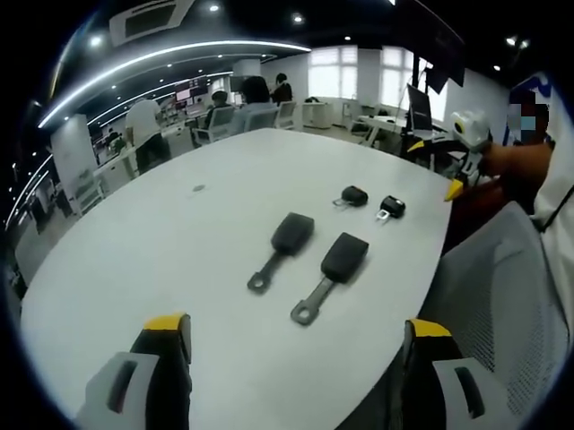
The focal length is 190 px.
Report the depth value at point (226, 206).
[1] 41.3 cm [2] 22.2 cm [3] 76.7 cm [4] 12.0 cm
1
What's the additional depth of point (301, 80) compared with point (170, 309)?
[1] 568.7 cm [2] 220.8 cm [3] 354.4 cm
3
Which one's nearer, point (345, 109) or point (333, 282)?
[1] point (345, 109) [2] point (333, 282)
2
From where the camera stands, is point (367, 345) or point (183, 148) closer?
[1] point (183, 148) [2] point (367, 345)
2
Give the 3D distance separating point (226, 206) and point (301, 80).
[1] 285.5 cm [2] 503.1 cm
2
